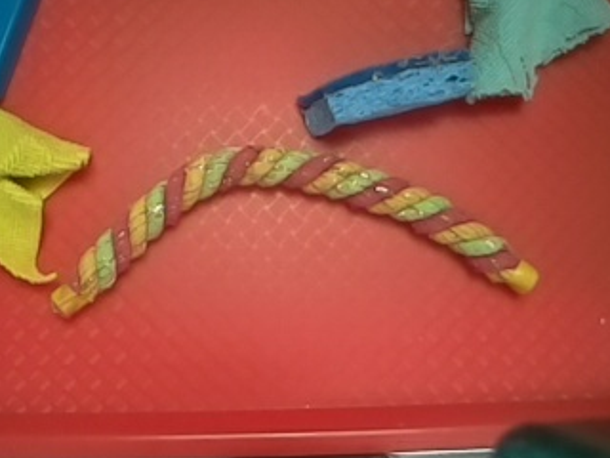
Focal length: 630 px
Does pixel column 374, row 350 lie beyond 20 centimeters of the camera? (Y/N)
Y.

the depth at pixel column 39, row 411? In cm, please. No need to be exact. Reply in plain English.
Looks like 26 centimeters.

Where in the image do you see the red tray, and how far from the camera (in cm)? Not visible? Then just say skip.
column 250, row 386, 27 centimeters

